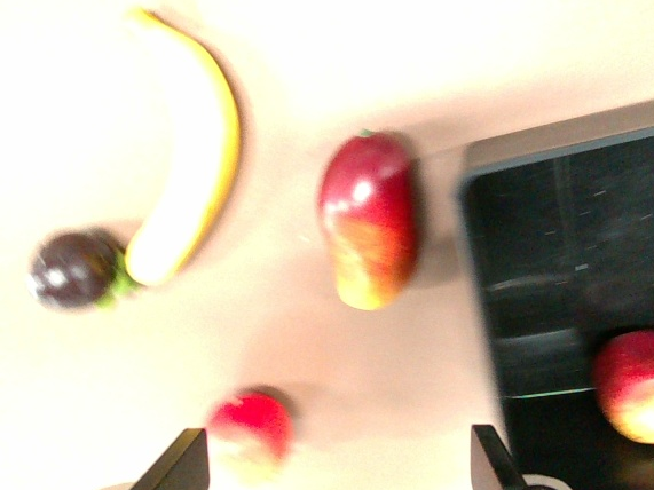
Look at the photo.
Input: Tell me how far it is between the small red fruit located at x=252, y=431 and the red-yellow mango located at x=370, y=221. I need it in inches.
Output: That's roughly 8.5in.
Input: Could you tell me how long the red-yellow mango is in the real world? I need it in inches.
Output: Maybe 4.4in.
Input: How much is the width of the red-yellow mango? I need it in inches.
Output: Something like 2.4in.
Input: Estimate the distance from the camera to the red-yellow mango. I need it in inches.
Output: Its depth is about 10.2in.
